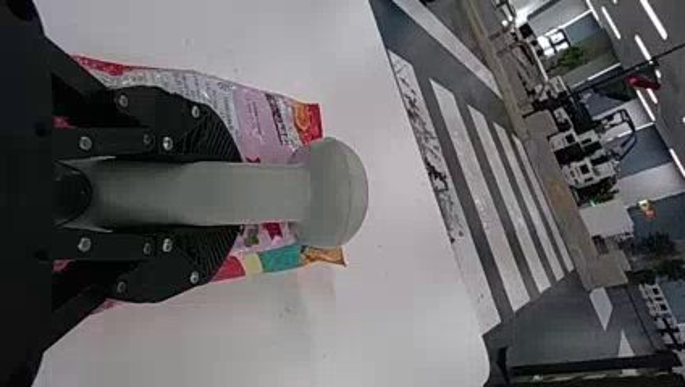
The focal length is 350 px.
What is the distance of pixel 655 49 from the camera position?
7.741 meters

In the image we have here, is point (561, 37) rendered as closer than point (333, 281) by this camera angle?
No

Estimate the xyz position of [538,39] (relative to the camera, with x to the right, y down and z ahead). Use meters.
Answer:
(6.841, -5.488, 12.488)

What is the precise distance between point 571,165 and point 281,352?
30.090 ft

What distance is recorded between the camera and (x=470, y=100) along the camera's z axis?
434.4 cm

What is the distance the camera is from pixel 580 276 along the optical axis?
5466mm

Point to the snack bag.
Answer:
[267, 120]

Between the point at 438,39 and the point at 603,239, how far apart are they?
631.6 centimetres

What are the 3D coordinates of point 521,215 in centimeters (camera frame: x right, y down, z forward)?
(204.3, 27.6, 413.0)

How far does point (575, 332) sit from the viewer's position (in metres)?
4.026

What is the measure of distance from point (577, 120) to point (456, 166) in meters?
7.527

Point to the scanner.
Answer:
(335, 192)

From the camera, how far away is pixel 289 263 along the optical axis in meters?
0.293

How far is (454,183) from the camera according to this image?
2889 mm

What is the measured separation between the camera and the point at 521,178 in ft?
16.046

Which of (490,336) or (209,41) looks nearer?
(209,41)

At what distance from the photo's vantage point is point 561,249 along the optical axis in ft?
16.932

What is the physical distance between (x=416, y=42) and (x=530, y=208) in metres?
2.690

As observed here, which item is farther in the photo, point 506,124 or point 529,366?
point 506,124
